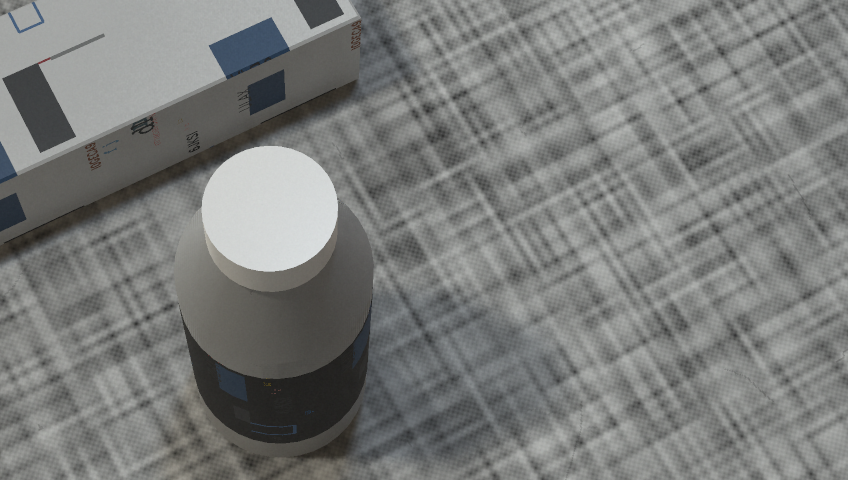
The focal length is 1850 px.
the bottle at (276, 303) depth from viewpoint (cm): 41.9
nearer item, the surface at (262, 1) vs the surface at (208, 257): surface at (208, 257)
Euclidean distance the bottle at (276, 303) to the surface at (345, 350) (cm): 3.5
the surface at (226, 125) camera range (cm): 53.8
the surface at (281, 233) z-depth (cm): 40.4
